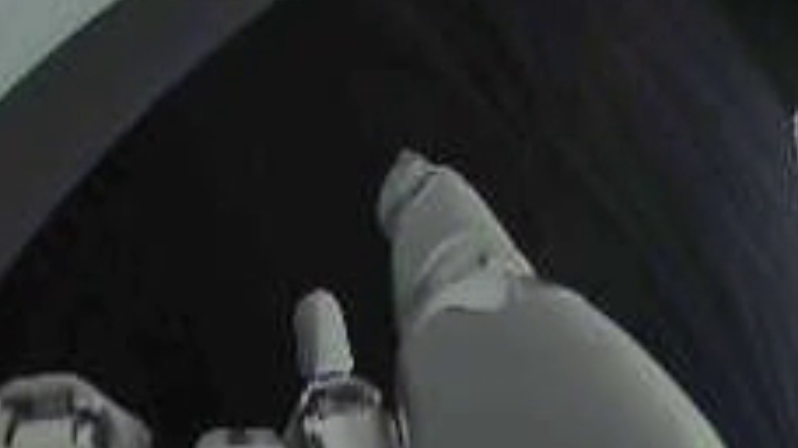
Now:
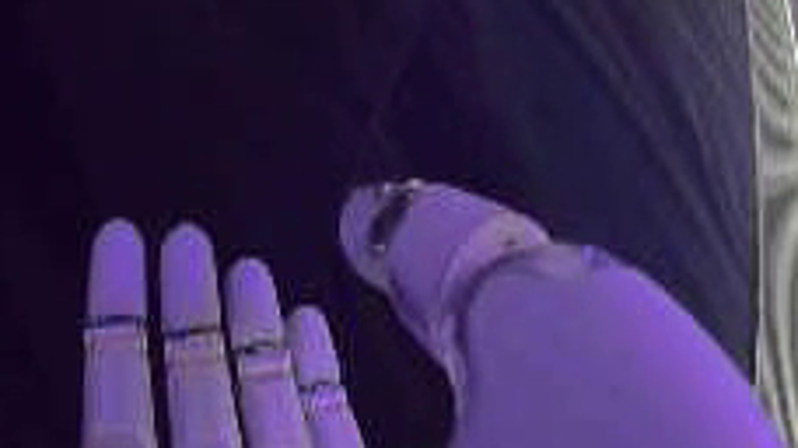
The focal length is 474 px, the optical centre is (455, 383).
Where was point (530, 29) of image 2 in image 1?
[592, 243]
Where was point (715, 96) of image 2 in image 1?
[771, 299]
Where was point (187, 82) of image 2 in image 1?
[280, 268]
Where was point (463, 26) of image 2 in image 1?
[530, 240]
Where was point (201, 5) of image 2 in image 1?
[298, 199]
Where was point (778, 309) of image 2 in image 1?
out of view
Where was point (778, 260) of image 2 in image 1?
out of view
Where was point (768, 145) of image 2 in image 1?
out of view
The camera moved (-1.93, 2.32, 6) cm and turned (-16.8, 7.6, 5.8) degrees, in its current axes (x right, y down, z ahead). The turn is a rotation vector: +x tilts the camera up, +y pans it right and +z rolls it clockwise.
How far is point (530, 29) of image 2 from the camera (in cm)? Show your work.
In image 1: (592, 243)
Lens distortion: too large to triangulate
Depth ≈ 87.0 cm
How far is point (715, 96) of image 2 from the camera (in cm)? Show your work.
In image 1: (771, 299)
Lens distortion: too large to triangulate
Depth ≈ 135.0 cm
